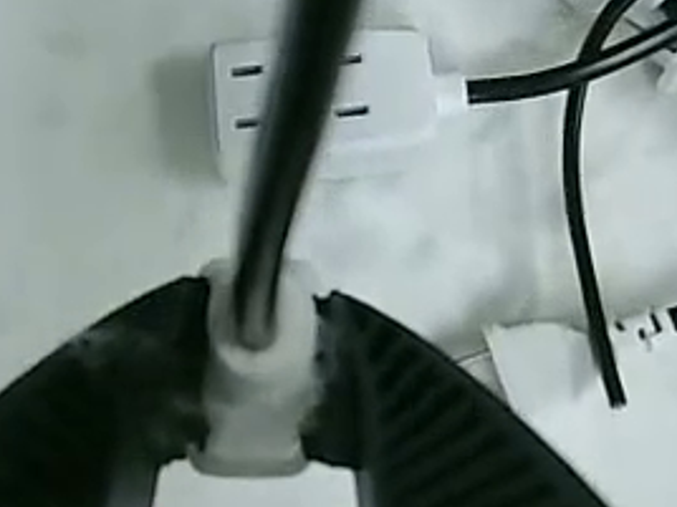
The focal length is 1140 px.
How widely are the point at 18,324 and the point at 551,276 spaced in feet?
0.388

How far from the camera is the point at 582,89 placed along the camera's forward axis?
255mm

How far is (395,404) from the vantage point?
114mm

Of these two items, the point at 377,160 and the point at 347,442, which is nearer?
the point at 347,442

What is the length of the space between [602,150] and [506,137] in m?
0.022

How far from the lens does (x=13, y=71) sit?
26.8 centimetres

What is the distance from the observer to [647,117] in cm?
26.7

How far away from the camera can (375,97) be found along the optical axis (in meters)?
0.264

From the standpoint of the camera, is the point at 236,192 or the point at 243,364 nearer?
the point at 243,364

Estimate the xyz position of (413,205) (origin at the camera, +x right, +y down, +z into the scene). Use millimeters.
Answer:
(17, -11, 261)

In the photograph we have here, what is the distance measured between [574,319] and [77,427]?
0.167 metres

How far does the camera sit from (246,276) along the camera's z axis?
11.9 centimetres

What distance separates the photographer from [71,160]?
263 millimetres

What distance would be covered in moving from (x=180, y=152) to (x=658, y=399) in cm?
11.8

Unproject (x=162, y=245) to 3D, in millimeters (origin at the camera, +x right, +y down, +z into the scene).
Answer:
(-40, -2, 258)

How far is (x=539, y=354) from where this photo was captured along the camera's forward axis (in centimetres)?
24.4

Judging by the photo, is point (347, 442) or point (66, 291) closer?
point (347, 442)

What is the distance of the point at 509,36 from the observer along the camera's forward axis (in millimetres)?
271

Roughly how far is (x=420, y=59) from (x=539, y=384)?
0.077m

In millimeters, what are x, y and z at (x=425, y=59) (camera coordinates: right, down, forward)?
(20, -45, 262)

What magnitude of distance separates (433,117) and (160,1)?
0.073 metres
